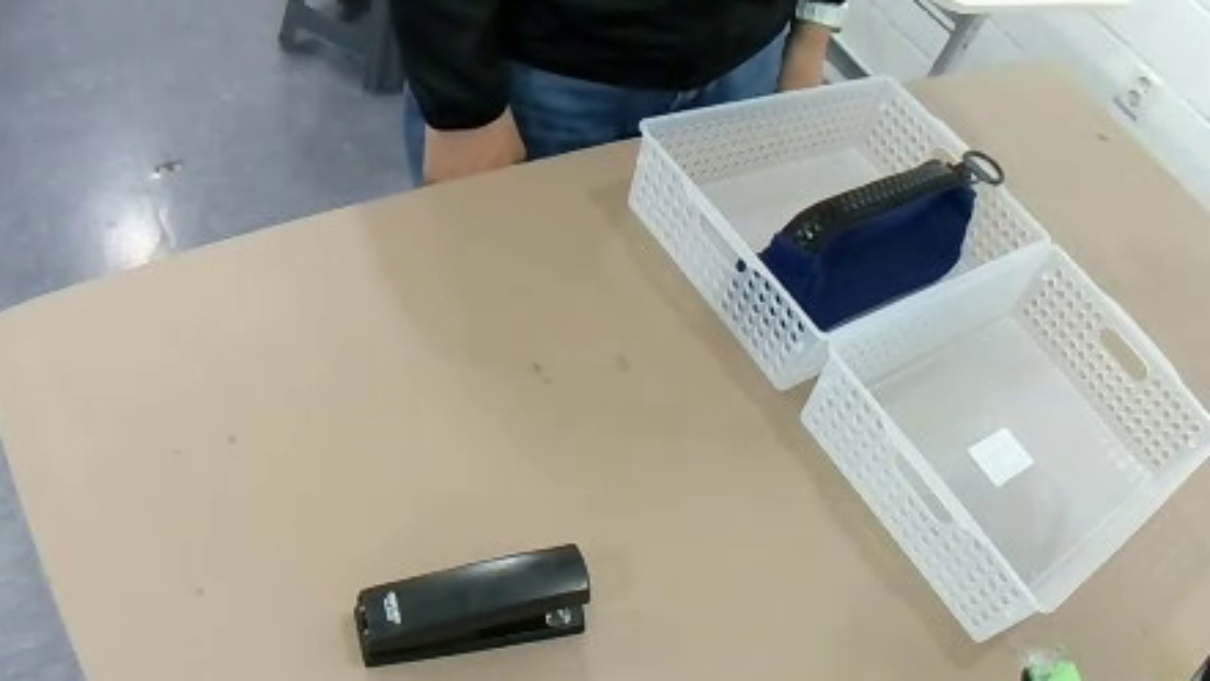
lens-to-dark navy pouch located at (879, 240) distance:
0.704 m
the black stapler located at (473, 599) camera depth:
0.465 m
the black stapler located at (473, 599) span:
0.117 m
